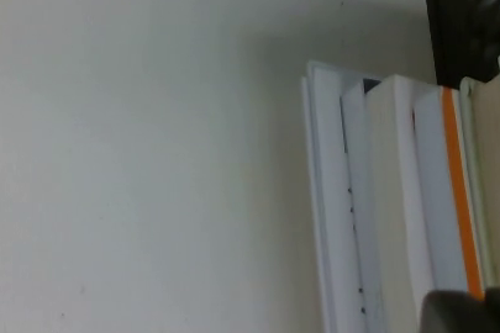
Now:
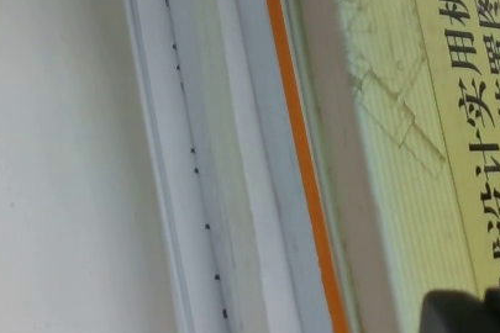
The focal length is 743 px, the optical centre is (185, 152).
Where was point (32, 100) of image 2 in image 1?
[178, 214]
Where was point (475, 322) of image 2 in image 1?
on the gripper
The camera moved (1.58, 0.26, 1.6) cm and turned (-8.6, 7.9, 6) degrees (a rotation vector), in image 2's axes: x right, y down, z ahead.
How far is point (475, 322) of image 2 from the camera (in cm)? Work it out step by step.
Match in image 1: it moves with the camera, so can't triangulate
Estimated depth ~ 9.8 cm
